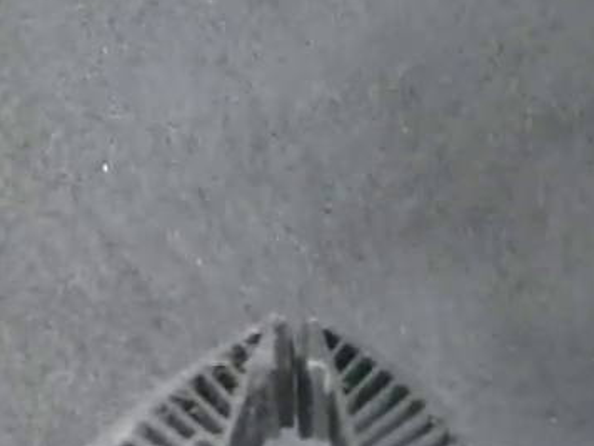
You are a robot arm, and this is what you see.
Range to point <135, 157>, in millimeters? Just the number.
177
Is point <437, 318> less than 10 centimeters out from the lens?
No
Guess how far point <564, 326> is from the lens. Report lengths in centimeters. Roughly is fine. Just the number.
16
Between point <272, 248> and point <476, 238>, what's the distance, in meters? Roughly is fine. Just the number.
0.04
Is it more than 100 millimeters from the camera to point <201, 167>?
Yes
